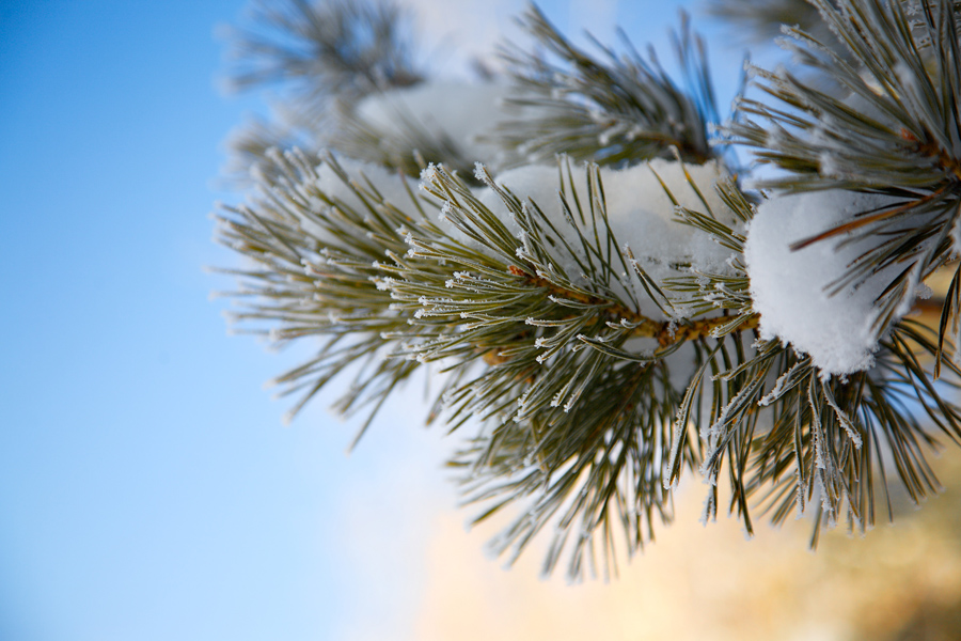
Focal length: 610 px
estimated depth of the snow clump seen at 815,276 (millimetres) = 178
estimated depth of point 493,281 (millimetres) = 217
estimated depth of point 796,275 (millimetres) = 178
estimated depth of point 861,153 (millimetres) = 159
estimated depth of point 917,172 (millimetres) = 164
